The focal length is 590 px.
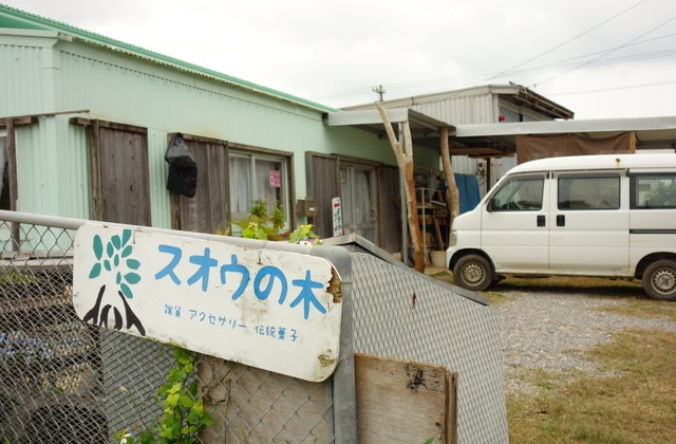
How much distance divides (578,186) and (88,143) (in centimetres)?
712

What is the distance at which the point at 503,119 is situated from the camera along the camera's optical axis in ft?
55.4

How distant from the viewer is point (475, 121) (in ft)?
55.0

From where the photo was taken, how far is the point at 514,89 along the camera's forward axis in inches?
655

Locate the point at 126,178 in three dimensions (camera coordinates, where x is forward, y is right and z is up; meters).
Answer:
(7.06, -2.52, 0.52)

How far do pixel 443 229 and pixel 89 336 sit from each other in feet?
44.6

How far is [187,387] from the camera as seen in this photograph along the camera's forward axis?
1.83 meters

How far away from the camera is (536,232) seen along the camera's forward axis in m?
9.45

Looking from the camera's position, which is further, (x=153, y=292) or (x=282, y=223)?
(x=282, y=223)

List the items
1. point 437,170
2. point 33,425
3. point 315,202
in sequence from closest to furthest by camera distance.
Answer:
point 33,425, point 315,202, point 437,170

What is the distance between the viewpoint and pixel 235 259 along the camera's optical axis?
1663mm

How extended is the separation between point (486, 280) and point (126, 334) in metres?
8.50

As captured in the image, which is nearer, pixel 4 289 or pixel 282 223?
pixel 4 289

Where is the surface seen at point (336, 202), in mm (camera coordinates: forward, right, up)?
(11297, -30, 372)

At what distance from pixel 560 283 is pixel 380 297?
970cm

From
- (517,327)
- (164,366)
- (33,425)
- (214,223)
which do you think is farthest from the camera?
(214,223)

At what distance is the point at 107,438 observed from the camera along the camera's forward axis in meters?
2.25

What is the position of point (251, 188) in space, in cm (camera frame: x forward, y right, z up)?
(968, -141, 54)

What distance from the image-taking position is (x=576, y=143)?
1188 cm

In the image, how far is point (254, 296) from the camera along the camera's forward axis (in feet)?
5.37

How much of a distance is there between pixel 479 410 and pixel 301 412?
1.11 metres

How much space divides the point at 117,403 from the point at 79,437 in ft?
1.54
